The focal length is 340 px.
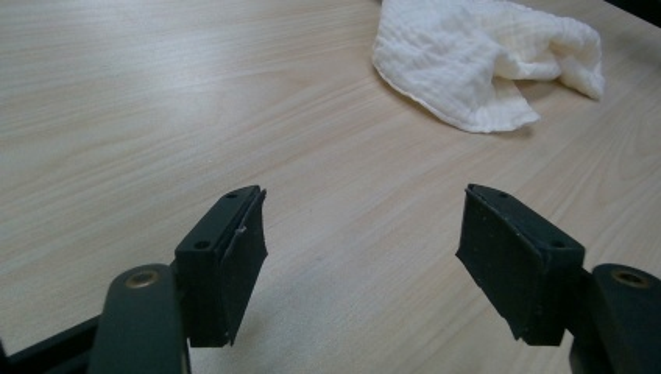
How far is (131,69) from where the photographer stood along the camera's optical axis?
0.200 m

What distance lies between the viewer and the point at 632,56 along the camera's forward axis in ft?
1.179

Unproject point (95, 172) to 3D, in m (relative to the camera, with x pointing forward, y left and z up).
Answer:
(0.154, 0.108, 0.007)

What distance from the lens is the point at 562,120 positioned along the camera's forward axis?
253 millimetres

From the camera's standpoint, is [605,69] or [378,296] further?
[605,69]

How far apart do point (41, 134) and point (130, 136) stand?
0.038 metres

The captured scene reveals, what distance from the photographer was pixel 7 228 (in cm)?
13.2

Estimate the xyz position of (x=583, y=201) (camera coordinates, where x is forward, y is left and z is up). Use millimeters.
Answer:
(204, -154, -9)

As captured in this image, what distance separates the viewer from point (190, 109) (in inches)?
7.41

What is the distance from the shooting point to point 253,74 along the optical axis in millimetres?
218

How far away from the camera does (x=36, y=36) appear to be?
0.662 ft

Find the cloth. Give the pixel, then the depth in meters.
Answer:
[482,63], 0.222 meters

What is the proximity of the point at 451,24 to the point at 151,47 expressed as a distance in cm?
19.8

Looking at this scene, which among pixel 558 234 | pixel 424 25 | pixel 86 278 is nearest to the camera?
pixel 558 234

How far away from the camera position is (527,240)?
7.1cm

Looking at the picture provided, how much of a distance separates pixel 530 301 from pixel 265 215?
4.46 inches

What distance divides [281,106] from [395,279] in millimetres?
119

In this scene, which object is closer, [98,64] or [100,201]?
[100,201]
